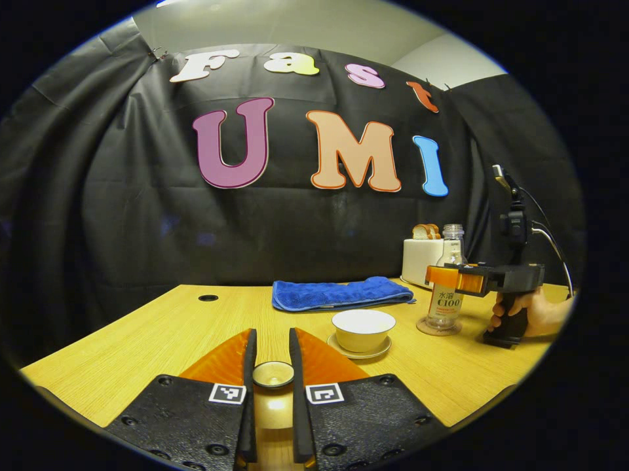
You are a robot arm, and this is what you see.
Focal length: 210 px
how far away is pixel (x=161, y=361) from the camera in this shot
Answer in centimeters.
I'd say 16.6 centimeters.
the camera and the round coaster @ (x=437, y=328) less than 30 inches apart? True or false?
true
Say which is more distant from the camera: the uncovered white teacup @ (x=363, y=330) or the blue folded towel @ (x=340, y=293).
The blue folded towel is the farther one.
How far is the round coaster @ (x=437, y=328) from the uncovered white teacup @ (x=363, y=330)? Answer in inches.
Around 6.6 inches, point to point.
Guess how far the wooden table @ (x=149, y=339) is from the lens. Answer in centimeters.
The wooden table @ (x=149, y=339) sits about 20.8 centimeters away.
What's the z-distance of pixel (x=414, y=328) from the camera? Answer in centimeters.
31.2 centimeters or so.
